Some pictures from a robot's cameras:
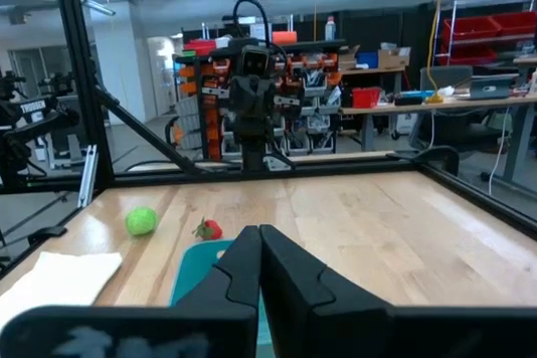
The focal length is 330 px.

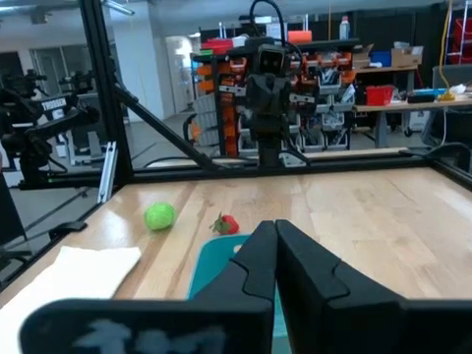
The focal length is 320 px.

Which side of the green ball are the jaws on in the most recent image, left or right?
Right
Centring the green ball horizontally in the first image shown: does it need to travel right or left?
Right
